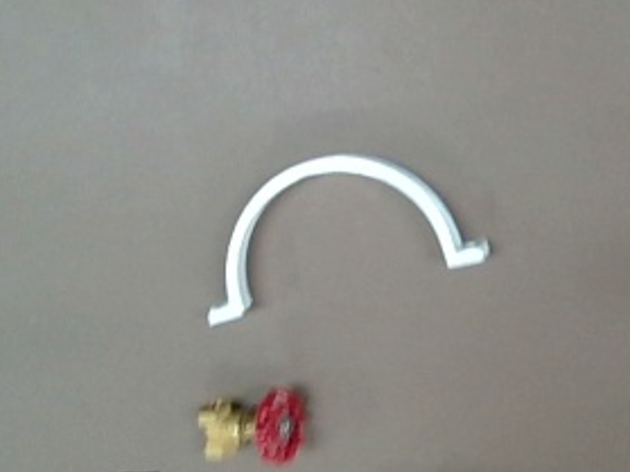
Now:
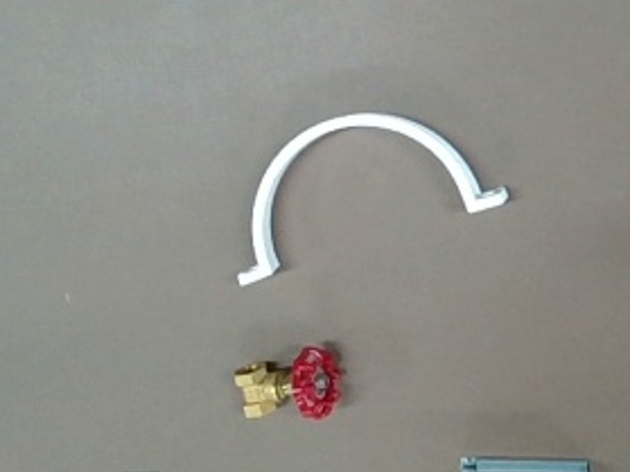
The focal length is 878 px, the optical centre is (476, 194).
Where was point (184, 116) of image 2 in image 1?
[165, 145]
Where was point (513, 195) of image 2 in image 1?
[495, 250]
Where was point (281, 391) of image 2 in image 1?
[244, 432]
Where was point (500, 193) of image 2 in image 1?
[481, 246]
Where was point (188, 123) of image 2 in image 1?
[169, 152]
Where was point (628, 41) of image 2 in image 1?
[622, 103]
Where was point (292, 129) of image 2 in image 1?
[274, 167]
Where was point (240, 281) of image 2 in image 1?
[210, 317]
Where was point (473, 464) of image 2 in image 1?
out of view
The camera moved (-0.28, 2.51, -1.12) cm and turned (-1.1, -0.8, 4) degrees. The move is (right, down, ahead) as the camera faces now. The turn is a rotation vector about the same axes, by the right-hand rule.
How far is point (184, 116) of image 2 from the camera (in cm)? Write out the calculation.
In image 1: (165, 145)
Lens distortion: small
With the camera's turn undone = (165, 145) rotated by (1.1, 0.8, -4) degrees = (175, 150)
Disparity in y = 150 − 116 = 34 px
Pixels from centre = 150 − 194 = -44 px
Depth = (focal length × move down − pixels from centre × move ahead) ÷ disparity = (878 × 2.51 − (-44) × (-1.12)) ÷ 34 = (2203.78 − 49.28) ÷ 34 = 2154.5 ÷ 34 = 63.4 cm
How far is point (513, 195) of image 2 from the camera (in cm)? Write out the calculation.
In image 1: (495, 250)
Lens distortion: small
With the camera's turn undone = (495, 250) rotated by (1.1, 0.8, -4) degrees = (511, 231)
Disparity in y = 231 − 195 = 36 px
Pixels from centre = 231 − 194 = 37 px
Depth = (focal length × move down − pixels from centre × move ahead) ÷ disparity = (878 × 2.51 − 37 × (-1.12)) ÷ 36 = (2203.78 − (-41.44)) ÷ 36 = 2245.22 ÷ 36 = 62.4 cm
